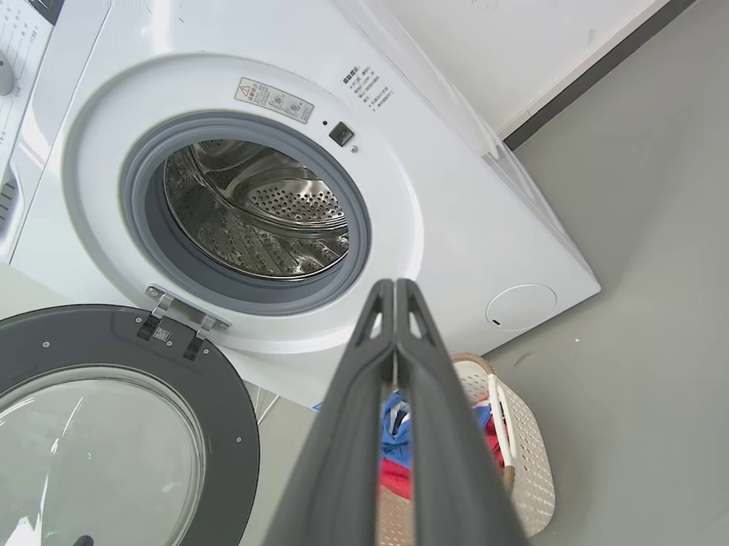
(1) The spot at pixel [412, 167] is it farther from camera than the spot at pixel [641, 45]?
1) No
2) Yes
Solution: 1)
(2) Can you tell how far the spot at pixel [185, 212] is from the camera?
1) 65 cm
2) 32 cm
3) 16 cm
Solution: 1)
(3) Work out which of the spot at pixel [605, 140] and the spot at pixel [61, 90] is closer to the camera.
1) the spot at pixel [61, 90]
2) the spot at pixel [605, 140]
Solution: 1)
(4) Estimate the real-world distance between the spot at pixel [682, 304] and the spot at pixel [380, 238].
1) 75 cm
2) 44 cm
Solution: 2)
